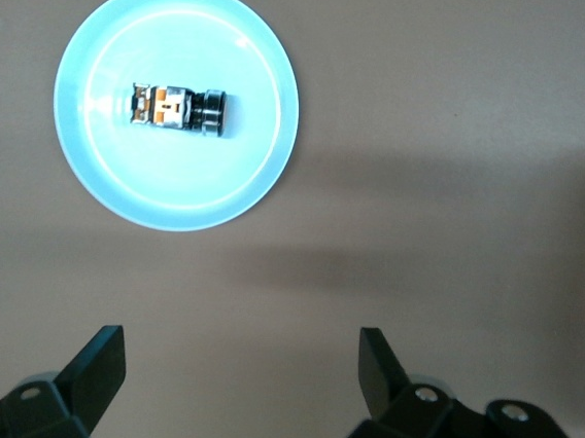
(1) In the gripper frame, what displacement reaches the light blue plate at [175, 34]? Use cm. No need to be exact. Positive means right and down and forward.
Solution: [-6, -18, 16]
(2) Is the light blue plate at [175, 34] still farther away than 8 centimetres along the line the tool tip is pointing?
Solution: yes
